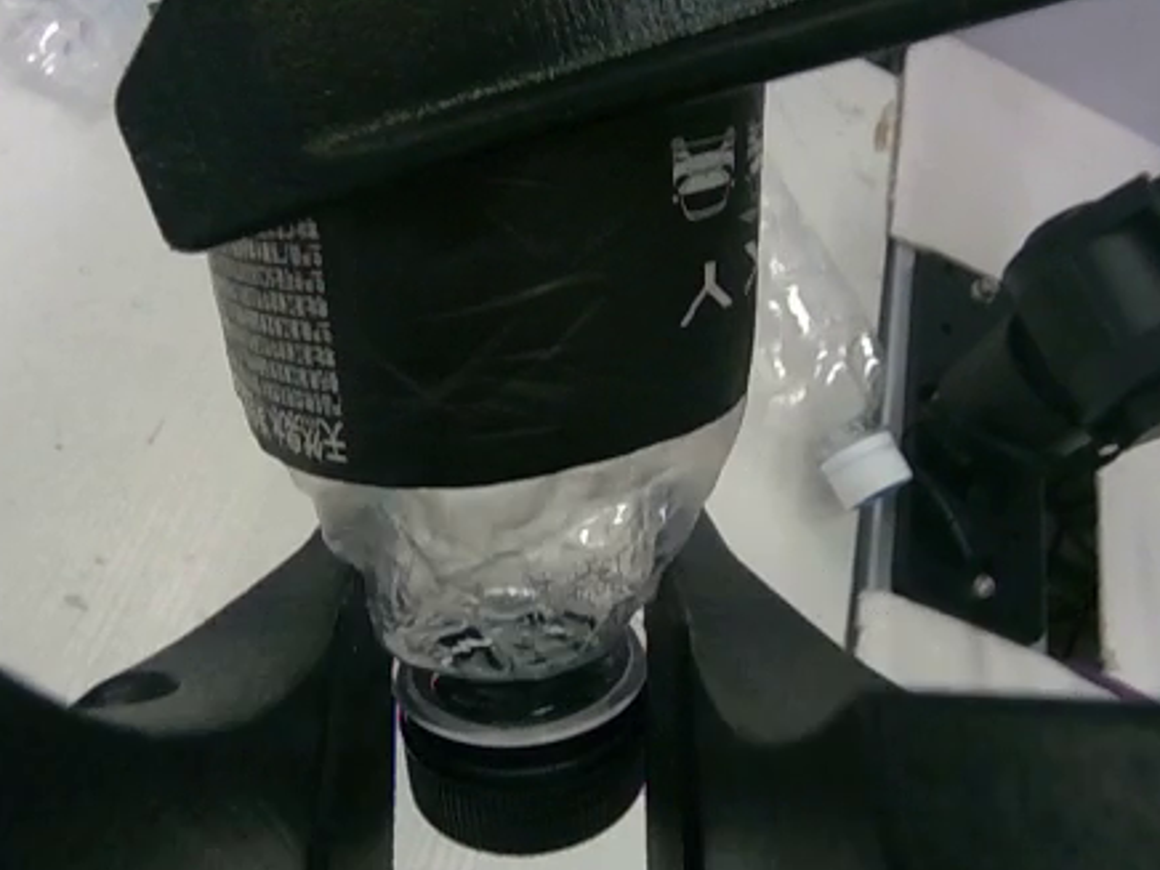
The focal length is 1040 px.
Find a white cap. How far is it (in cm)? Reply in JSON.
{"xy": [866, 472], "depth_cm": 42.2}
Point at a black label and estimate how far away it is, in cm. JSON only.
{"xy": [488, 333], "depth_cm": 8.7}
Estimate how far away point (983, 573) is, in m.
0.45
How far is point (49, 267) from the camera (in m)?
0.37
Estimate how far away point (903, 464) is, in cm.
42.8
